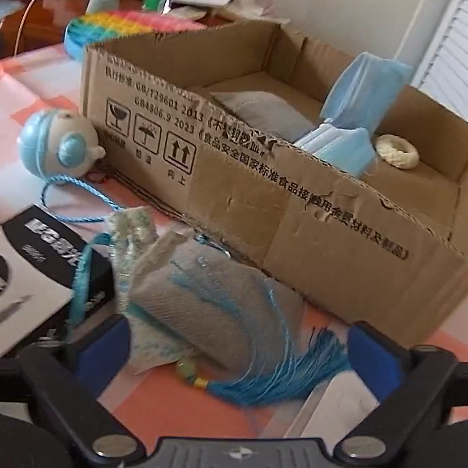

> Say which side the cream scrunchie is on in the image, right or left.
Right
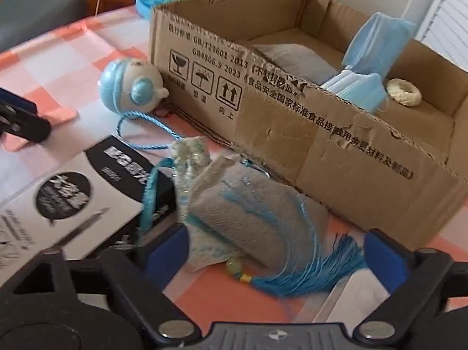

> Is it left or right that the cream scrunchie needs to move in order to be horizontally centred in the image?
Left
